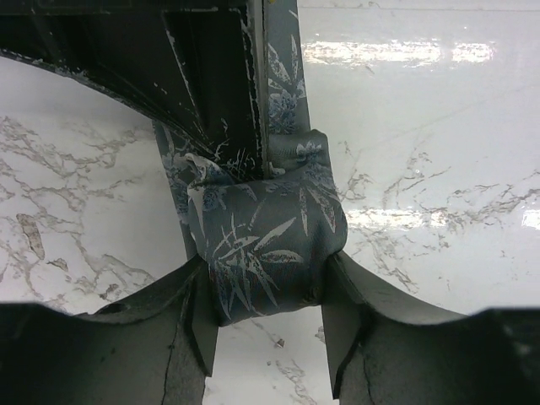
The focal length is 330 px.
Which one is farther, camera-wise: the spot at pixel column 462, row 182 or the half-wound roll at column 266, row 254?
spot at pixel column 462, row 182
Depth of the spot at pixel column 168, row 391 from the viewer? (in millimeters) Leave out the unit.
72
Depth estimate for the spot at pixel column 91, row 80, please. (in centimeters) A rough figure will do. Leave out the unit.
11
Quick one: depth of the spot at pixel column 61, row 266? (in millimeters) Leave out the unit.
180
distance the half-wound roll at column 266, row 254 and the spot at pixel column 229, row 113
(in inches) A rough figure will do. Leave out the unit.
2
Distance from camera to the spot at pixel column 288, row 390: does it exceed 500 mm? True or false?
false
